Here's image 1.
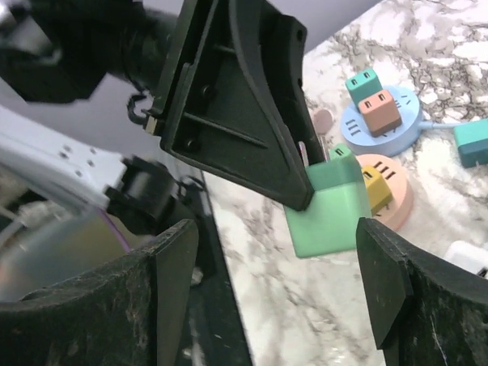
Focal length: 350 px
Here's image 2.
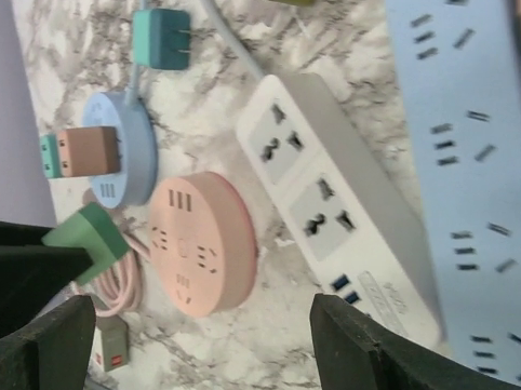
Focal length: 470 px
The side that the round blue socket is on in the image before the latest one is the right.
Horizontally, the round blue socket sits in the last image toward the left.
